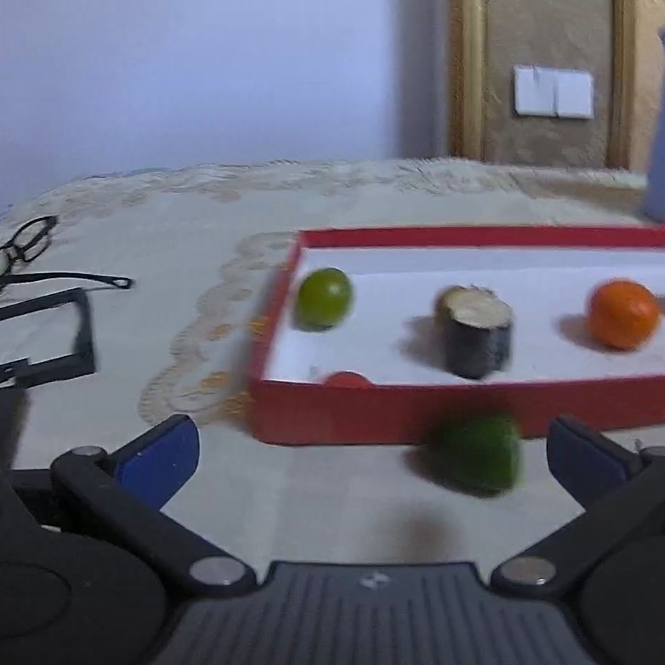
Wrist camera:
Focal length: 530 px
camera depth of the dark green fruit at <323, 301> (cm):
30.3
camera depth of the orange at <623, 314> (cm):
27.3
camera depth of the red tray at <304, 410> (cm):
21.1
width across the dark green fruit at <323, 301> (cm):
3.3
